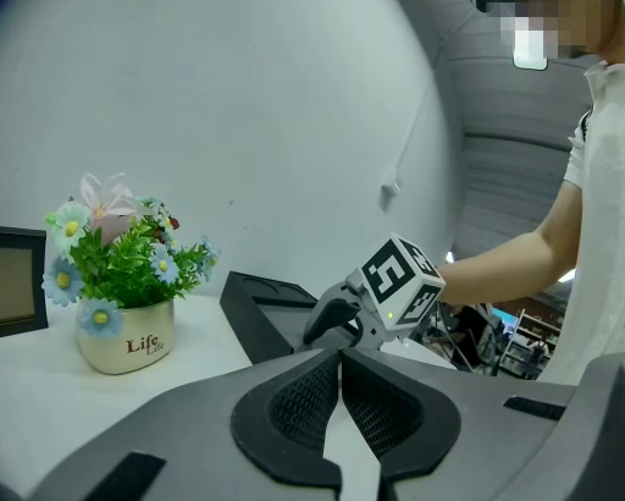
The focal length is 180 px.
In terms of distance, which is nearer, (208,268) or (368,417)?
(368,417)

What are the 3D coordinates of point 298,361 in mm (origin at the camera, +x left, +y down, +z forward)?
(8, 57, 86)

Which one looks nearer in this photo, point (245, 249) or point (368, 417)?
point (368, 417)

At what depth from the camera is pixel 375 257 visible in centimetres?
19.7

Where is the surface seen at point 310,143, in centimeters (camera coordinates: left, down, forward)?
(0.9, -28.5, 45.7)

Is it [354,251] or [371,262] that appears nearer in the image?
[371,262]

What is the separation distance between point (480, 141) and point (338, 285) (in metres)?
2.090

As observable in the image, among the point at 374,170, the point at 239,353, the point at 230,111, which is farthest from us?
the point at 374,170

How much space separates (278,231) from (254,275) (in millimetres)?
130

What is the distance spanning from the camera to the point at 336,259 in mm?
657

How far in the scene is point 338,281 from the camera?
701 mm

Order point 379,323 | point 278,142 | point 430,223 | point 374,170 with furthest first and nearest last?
point 430,223, point 374,170, point 278,142, point 379,323

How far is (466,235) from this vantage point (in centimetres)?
260.6

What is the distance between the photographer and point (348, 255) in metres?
0.693

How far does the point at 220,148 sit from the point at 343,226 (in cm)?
43.4

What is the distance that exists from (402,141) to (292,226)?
25.24 inches

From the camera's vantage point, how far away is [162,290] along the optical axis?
175mm

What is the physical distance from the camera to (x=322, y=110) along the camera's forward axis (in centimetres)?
44.1

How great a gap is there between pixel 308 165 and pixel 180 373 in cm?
50.2

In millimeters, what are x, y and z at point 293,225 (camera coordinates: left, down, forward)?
(52, -69, 504)

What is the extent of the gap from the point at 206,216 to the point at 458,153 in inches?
75.28

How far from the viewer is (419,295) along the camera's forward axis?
156 millimetres

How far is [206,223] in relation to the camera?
36.7 centimetres
